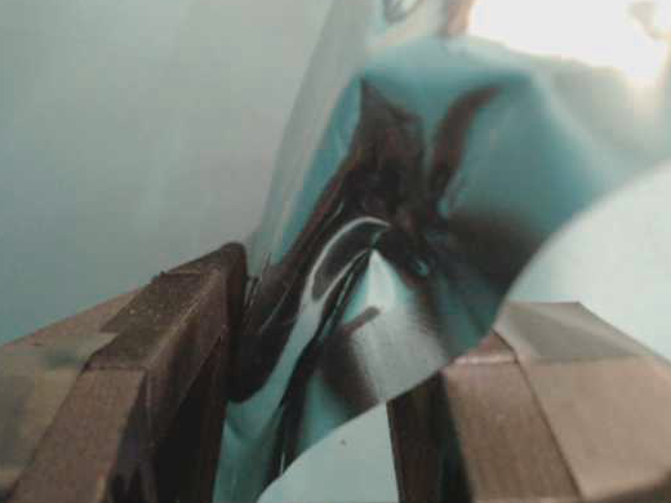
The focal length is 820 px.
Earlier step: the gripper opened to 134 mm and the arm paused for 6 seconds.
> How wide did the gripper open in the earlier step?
The gripper opened to 134 mm.
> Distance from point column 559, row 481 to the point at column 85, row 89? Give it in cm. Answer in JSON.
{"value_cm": 14.2}
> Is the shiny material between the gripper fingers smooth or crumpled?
Crumpled and creased
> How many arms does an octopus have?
Eight arms
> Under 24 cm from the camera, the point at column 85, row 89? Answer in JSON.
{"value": true}
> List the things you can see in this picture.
Two brownish gripper fingers, some crumpled shiny teal and dark material, and pale surfaces around it.
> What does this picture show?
A close-up view of two gripper fingers on either side of a creased, glossy sheet of teal, dark and white material, with a bright glare at the top right.
